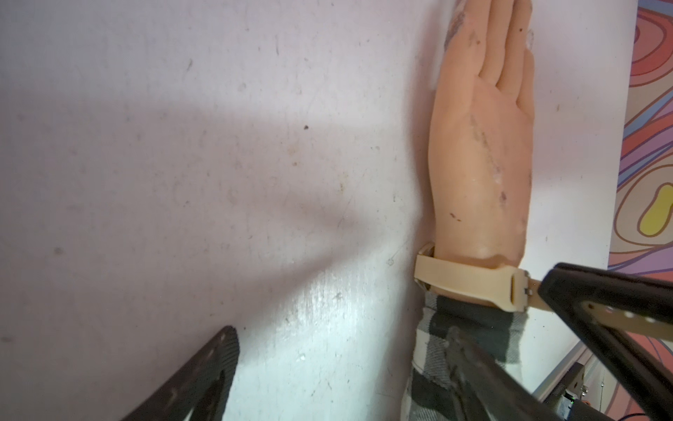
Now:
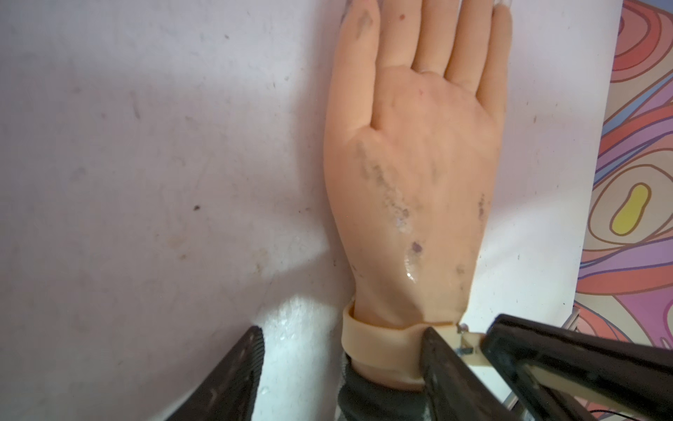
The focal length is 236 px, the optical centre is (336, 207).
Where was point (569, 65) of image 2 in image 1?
[587, 62]
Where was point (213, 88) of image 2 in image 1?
[323, 40]
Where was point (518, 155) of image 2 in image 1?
[543, 138]
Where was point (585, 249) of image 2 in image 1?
[612, 252]
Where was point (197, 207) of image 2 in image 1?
[306, 127]
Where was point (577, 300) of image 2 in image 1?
hidden
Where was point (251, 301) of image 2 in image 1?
[334, 214]
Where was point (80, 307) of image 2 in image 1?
[232, 186]
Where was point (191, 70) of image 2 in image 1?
[311, 25]
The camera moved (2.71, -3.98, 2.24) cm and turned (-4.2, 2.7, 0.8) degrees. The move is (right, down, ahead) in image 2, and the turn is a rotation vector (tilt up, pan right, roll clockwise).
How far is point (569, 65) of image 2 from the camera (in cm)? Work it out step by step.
Same point in image 1: (587, 62)
Lens distortion: small, but non-square pixels can throw off triangulation
Estimated depth ≈ 25.9 cm
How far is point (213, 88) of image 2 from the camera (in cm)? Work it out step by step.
Same point in image 1: (323, 40)
Lens distortion: small, but non-square pixels can throw off triangulation
Estimated depth ≈ 7.3 cm
